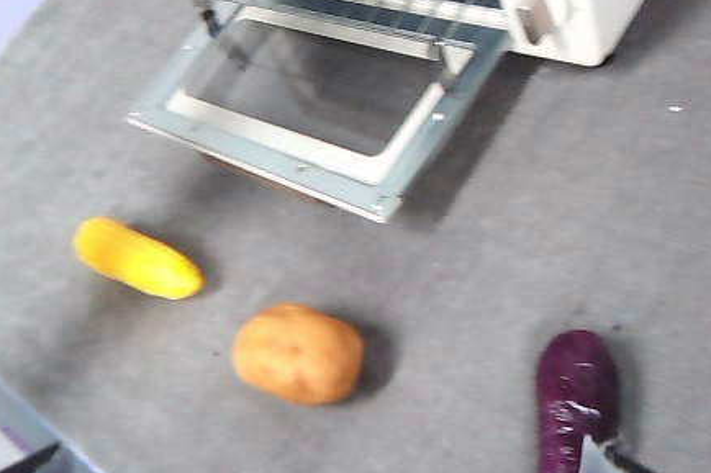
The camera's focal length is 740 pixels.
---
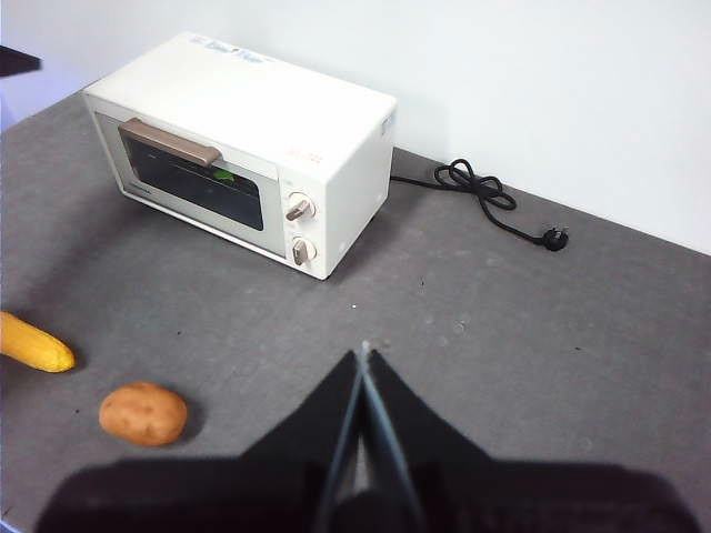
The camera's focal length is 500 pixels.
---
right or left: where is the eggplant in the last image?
left
